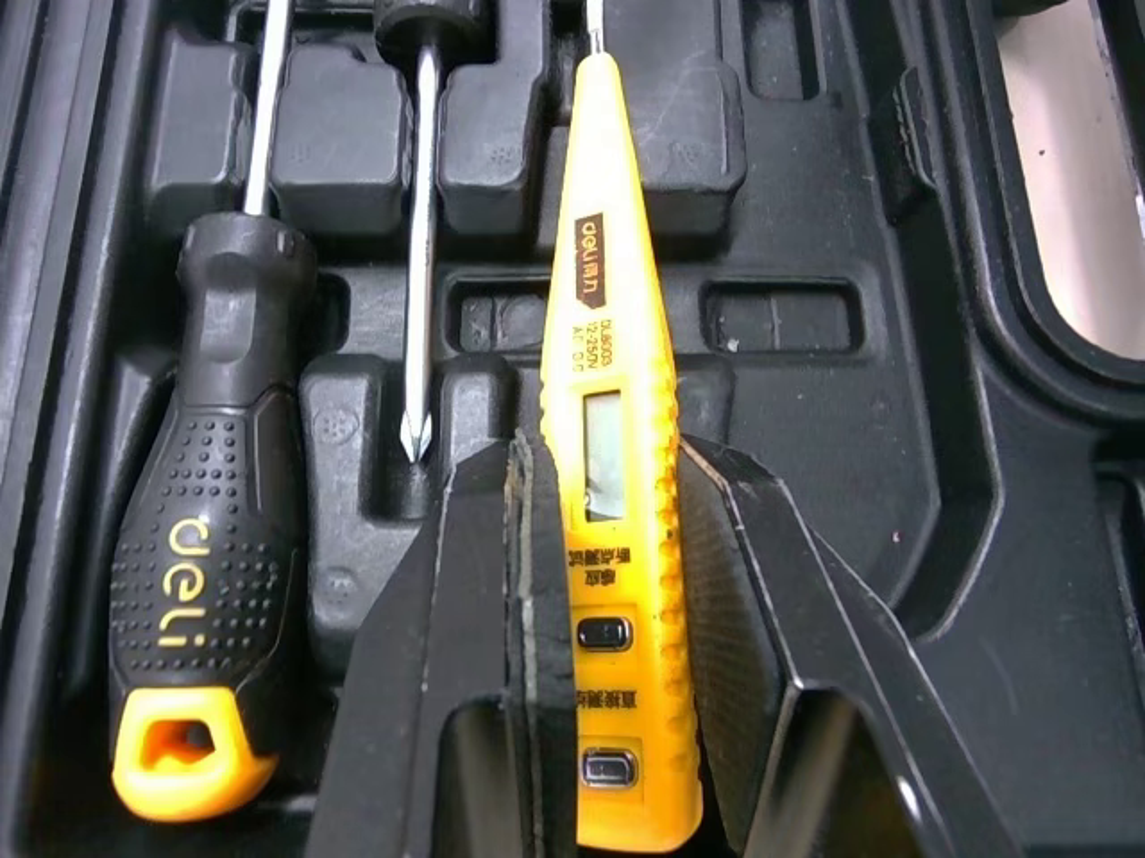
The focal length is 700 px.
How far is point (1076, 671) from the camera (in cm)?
10.4
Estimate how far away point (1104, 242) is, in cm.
13.5
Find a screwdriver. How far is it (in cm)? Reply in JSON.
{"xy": [610, 429], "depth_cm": 9.6}
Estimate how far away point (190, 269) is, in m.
0.103
